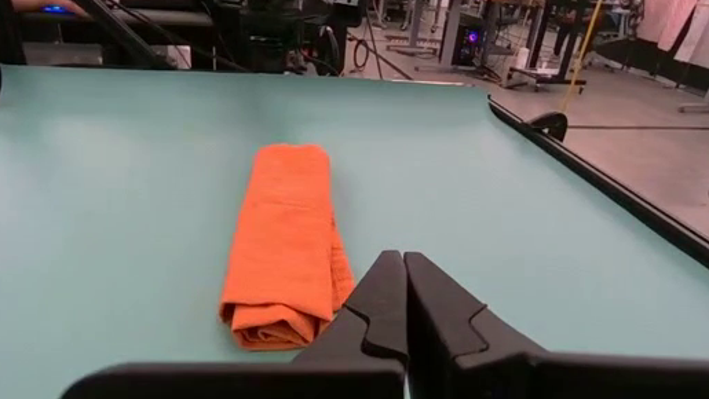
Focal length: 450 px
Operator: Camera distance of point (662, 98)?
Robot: About 3.951 m.
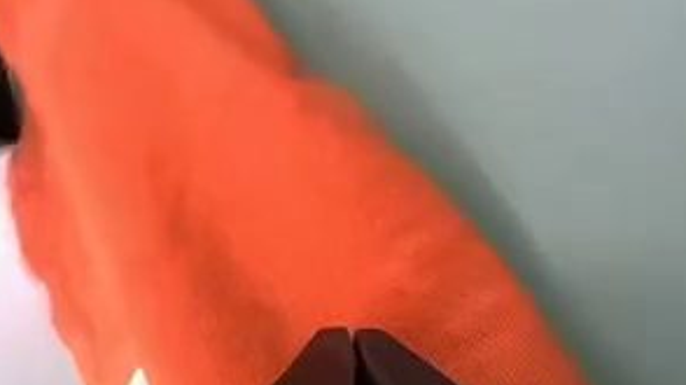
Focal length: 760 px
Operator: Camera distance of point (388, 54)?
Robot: About 0.153 m.
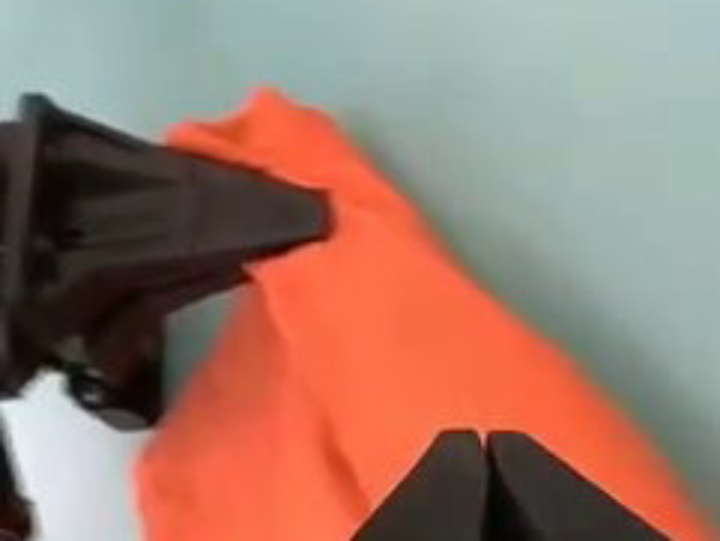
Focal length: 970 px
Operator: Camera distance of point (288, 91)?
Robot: About 0.362 m.
